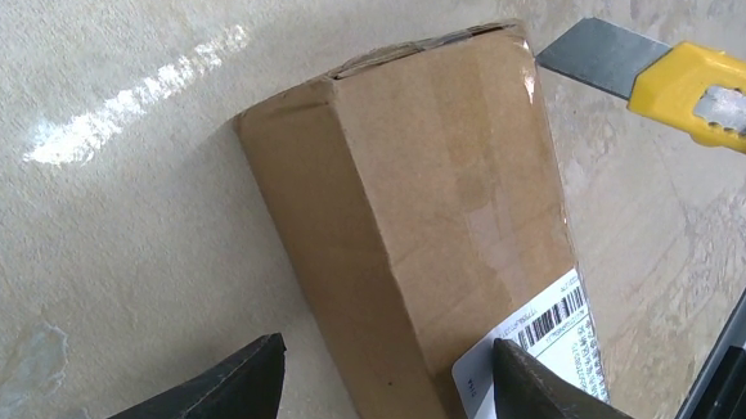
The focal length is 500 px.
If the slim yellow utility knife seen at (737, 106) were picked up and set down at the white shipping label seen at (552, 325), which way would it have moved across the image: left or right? Left
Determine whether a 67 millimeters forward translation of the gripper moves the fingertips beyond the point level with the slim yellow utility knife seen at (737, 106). Yes
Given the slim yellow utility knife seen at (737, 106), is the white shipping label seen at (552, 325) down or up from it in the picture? Down
